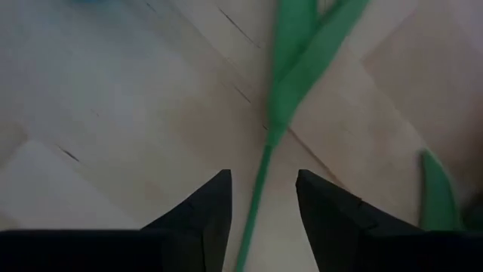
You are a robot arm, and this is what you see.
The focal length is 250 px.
Forward distance along the approach axis, fingertips to the green stem at (260, 181) (meters)? Leave out the unit.
0.011
Across and up/down, how far is the green stem at (260, 181) from where the TCP is pointing (meters)?
0.002 to the left / 0.008 down
